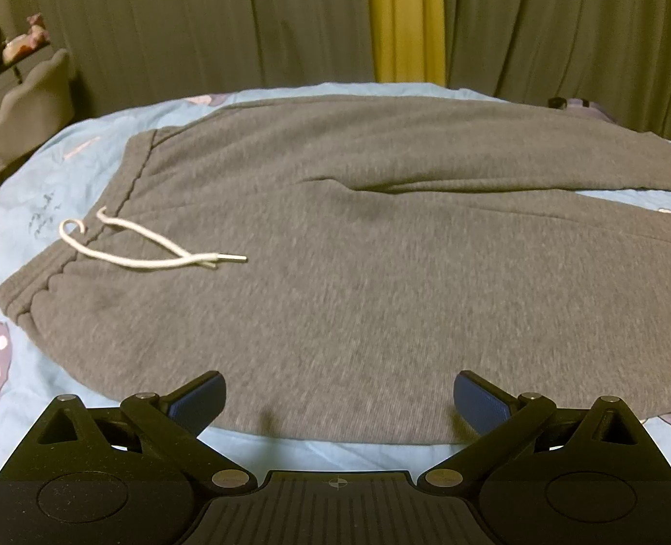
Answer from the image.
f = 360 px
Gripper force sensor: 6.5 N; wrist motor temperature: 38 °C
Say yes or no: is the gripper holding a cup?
No, it isn't.

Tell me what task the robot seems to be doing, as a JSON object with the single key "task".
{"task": "handling or folding a garment laid out flat"}

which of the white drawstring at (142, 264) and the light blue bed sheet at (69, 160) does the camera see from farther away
light blue bed sheet

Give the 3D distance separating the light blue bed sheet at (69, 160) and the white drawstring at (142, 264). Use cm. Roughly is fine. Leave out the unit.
35

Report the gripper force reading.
The gripper force sensor reads 6.5 N.

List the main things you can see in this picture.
I can see gray-brown sweatpants with a pale drawstring, a light blue patterned sheet, drab curtains with a yellow strip, and a black two-fingered gripper.

